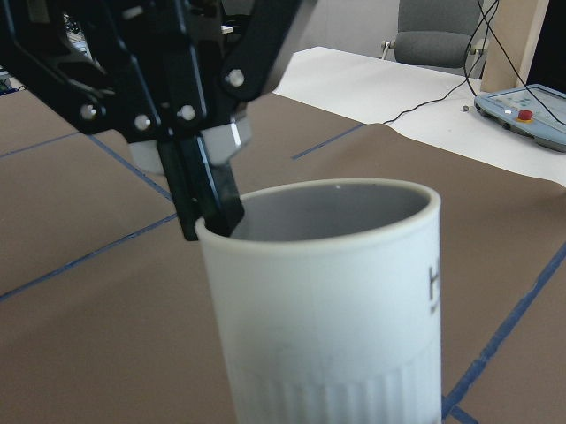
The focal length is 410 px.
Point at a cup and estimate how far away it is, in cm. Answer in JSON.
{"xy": [325, 278], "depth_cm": 13.0}
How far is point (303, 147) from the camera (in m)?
0.719
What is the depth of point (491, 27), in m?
1.105
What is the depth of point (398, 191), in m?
0.179
